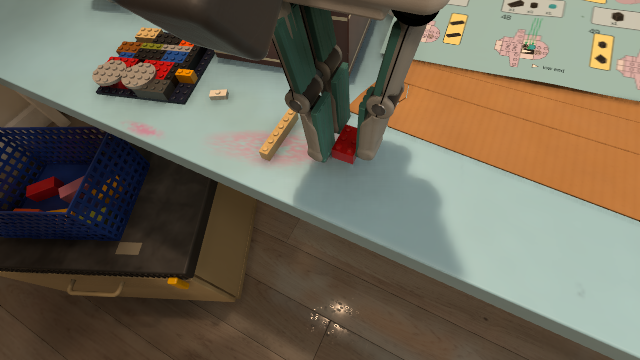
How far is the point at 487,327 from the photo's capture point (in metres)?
0.815

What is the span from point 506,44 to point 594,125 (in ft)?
0.322

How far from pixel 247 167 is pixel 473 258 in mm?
171

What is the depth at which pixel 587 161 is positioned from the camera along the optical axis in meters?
0.216

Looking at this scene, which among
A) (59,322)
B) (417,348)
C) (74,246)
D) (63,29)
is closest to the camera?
(63,29)

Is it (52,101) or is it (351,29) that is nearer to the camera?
(351,29)

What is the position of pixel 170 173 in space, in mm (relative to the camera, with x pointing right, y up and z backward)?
(-349, 15, -712)

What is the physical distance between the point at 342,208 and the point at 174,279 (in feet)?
1.691

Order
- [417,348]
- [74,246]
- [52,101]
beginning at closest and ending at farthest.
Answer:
[52,101] → [74,246] → [417,348]

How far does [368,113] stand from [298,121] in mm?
98

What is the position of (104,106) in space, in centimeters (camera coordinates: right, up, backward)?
(-20.3, 6.9, -28.8)

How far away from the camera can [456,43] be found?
0.279 meters

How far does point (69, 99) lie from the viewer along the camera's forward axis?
29.7 cm

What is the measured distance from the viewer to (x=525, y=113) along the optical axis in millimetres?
241

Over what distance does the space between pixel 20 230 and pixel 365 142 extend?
0.764 m

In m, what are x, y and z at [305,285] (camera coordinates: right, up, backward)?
(-0.043, -0.314, -0.909)

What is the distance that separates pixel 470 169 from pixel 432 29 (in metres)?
0.150

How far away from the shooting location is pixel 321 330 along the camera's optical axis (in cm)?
84.5

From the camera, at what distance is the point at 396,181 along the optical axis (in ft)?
0.729

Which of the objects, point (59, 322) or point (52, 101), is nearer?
point (52, 101)

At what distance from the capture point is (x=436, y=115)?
0.812 feet

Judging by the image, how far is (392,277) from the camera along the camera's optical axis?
2.952 feet

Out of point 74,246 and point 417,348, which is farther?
point 417,348
